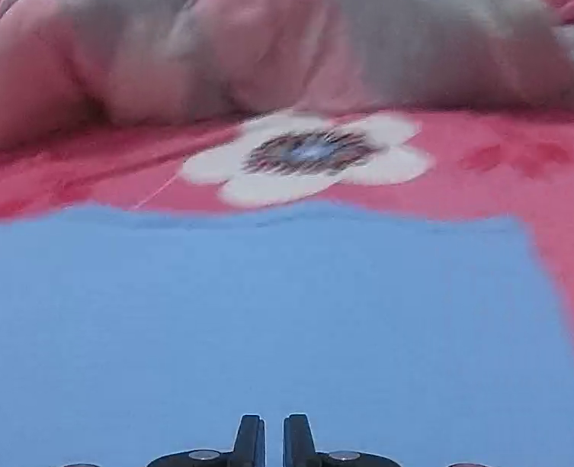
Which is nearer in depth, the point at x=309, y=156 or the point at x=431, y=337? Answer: the point at x=431, y=337
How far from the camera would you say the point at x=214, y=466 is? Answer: around 93 mm
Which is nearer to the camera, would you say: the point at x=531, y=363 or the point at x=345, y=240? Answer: the point at x=531, y=363
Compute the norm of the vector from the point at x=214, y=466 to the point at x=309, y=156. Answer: around 469 mm
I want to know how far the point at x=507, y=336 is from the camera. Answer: around 240 mm
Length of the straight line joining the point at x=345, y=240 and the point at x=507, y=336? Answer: around 132 mm
